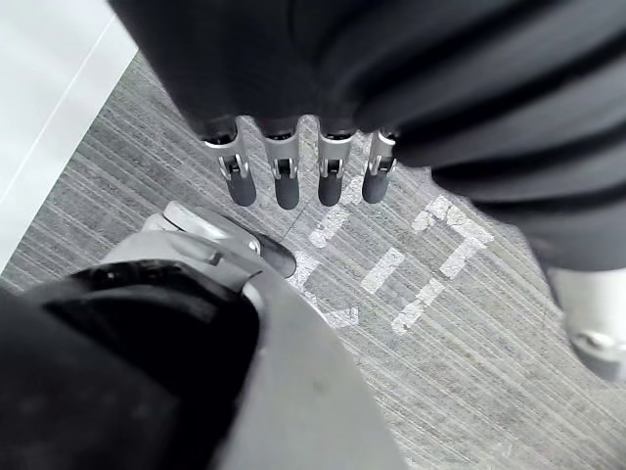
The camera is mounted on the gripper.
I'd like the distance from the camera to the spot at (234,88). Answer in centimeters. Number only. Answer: 7.7
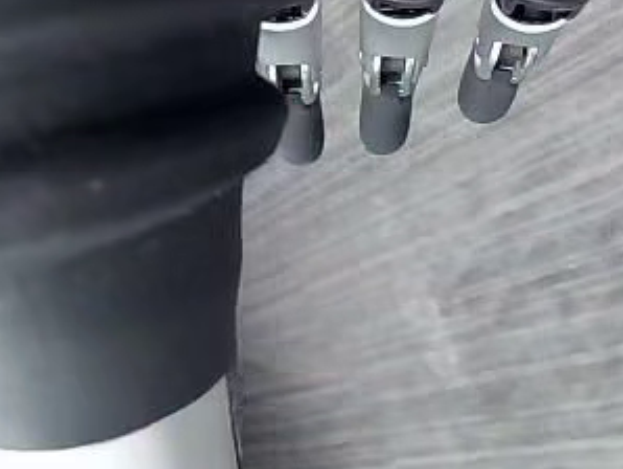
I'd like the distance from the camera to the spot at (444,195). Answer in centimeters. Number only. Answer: 77.5
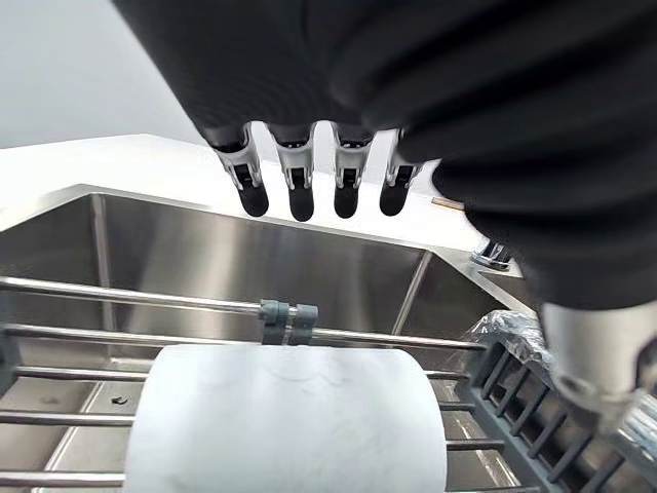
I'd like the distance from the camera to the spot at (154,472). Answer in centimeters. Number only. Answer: 6.7
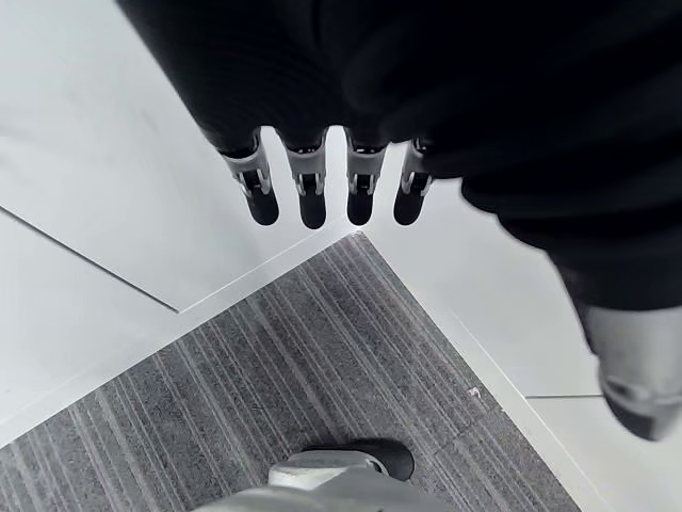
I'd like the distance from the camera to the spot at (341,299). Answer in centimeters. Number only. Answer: 65.2
